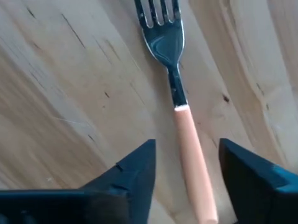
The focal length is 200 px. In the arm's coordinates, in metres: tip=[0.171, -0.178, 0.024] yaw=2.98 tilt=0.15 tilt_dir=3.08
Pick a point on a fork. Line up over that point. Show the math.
Fork: at (179, 118)
Going straight down, the gripper lands at: (177, 122)
Offset right in the picture ~ 0.001 m
Offset up in the picture ~ 0.003 m
Picture right, in the arm's axes = (cos(yaw), sin(yaw)) = (cos(2.98), sin(2.98)) = (-0.987, 0.161)
Picture up, in the arm's axes = (-sin(yaw), cos(yaw)) = (-0.161, -0.987)
Move = offset right * picture right + offset up * picture up = 0.001 * (-0.987, 0.161) + 0.003 * (-0.161, -0.987) = (-0.001, -0.003) m
Goal = tip + move = (0.171, -0.178) + (-0.001, -0.003) = (0.170, -0.181) m
Distance to move = sqrt((-0.001)**2 + (-0.003)**2) = 0.003 m
Lined up to begin with (within 0.02 m)? 0.003 < 0.02, so yes
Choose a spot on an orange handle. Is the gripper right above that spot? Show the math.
Orange handle: at (193, 168)
Going straight down, the gripper lands at: (177, 122)
Offset right in the picture ~ 0.012 m
Offset up in the picture ~ -0.038 m
Picture right, in the arm's axes = (cos(yaw), sin(yaw)) = (cos(2.98), sin(2.98)) = (-0.987, 0.161)
Picture up, in the arm's axes = (-sin(yaw), cos(yaw)) = (-0.161, -0.987)
Move = offset right * picture right + offset up * picture up = 0.012 * (-0.987, 0.161) + (-0.038) * (-0.161, -0.987) = (-0.006, 0.039) m
Goal = tip + move = (0.171, -0.178) + (-0.006, 0.039) = (0.165, -0.139) m
Distance to move = sqrt((-0.006)**2 + 0.039**2) = 0.039 m
Lined up (within 0.02 m)? 0.039 >= 0.02, so no
